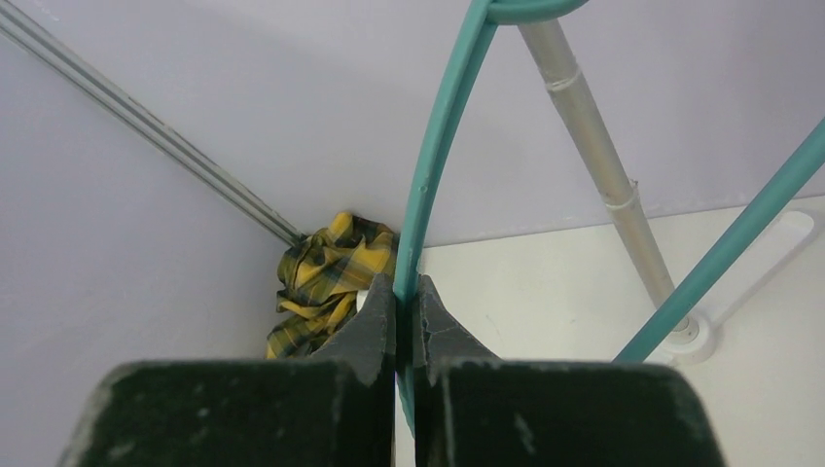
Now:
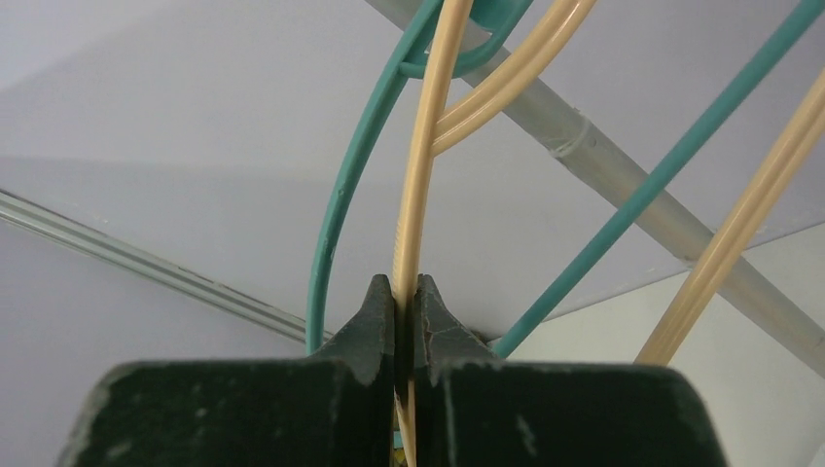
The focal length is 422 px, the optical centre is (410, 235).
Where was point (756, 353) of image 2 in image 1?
[619, 294]
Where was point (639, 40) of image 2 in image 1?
[629, 20]
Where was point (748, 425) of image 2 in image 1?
[596, 340]
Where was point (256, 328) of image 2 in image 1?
[200, 184]
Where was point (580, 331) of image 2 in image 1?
[496, 255]
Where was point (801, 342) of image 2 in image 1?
[651, 276]
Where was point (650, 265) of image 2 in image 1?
[568, 214]
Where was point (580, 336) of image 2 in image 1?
[495, 259]
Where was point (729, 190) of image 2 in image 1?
[646, 168]
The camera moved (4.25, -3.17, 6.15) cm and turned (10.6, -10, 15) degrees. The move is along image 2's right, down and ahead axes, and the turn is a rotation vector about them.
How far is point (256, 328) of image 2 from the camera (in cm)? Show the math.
Match in image 1: (200, 184)
Lens distortion: small
Corrected for the turn = (200, 184) rotated by (-10.6, 10, -15) degrees = (288, 306)
Shift in x = 288 - 256 = 32 px
Pixels from centre = 288 - 410 = -122 px
Depth = (focal length × move right - pixels from centre × move ahead) / shift = (422 × 4.25 - (-122) × 6.15) / 32 = (1793.5 - (-750.3)) / 32 = 2543.8 / 32 = 79.5 cm
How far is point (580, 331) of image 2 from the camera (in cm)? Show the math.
Match in image 1: (496, 255)
Lens distortion: small
Corrected for the turn = (496, 255) rotated by (-10.6, 10, -15) degrees = (592, 302)
Shift in y = 302 - 331 = -29 px
Pixels from centre = 302 - 235 = 67 px
Depth = (focal length × move down - pixels from centre × move ahead) / shift = (422 × (-3.17) - 67 × 6.15) / (-29) = (-1337.74 - 412.05) / (-29) = -1749.79 / (-29) = 60.3 cm
